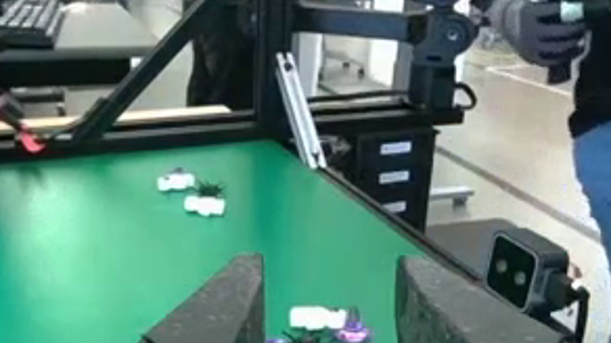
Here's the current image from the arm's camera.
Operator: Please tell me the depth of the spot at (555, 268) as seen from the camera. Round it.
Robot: About 18 inches.
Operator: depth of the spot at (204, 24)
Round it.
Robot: About 29 inches.
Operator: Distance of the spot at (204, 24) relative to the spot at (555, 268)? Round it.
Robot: About 18 inches.
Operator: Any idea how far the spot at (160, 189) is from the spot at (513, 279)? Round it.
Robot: About 13 inches.
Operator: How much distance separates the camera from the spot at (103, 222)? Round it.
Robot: About 22 inches.
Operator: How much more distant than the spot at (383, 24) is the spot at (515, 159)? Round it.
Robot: About 86 inches.
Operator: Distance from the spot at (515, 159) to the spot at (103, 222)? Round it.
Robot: About 108 inches.
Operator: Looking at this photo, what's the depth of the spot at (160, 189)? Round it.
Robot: About 25 inches.
